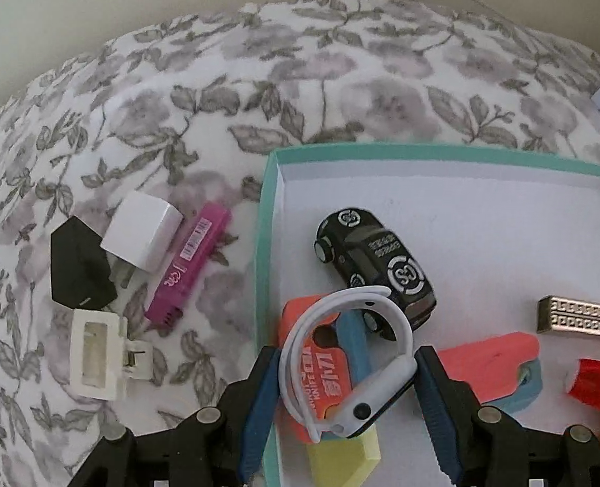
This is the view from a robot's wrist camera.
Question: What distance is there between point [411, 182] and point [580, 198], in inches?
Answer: 5.6

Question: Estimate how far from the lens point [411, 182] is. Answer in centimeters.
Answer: 19.4

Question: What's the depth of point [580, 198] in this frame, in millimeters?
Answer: 177

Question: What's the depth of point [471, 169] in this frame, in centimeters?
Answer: 18.4

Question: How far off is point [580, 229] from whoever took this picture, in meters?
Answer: 0.169

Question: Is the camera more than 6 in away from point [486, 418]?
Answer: no

